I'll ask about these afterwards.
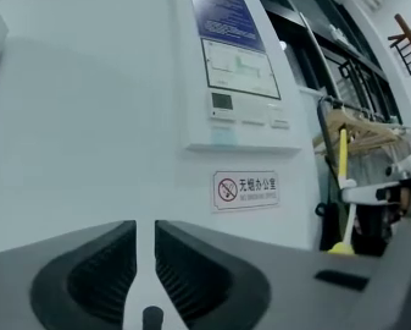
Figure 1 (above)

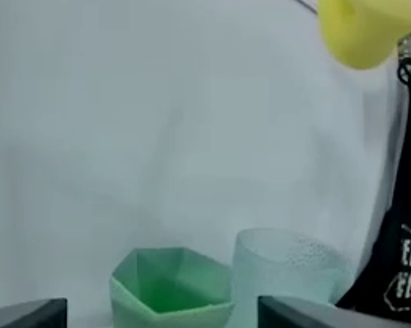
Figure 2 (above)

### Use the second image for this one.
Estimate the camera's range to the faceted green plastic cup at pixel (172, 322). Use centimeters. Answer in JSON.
{"answer_cm": 9.0}

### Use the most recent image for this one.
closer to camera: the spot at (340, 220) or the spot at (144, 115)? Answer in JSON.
{"answer": "spot at (144, 115)"}

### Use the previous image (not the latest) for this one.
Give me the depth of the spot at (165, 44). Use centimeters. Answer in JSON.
{"answer_cm": 54.3}

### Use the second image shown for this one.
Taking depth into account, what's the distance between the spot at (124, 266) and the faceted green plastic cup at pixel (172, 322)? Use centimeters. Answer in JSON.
{"answer_cm": 4.5}

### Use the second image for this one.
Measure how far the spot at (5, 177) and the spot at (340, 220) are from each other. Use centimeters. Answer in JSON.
{"answer_cm": 41.4}

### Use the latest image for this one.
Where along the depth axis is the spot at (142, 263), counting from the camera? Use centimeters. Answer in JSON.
{"answer_cm": 13.2}

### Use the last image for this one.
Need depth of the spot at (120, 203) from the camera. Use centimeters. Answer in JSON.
{"answer_cm": 18.0}

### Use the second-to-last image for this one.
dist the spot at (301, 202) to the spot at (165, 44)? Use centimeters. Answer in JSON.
{"answer_cm": 73.8}

